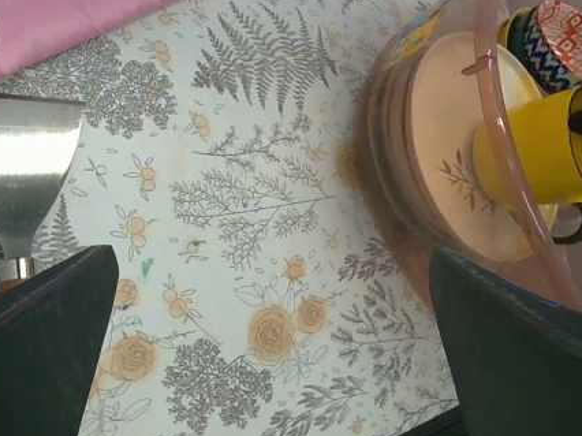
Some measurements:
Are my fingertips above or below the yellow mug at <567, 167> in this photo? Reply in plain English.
In the photo, the fingertips are below the yellow mug at <567, 167>.
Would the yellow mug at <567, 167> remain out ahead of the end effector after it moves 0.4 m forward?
no
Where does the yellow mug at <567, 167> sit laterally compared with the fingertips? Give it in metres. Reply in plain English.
0.21 m to the right, roughly.
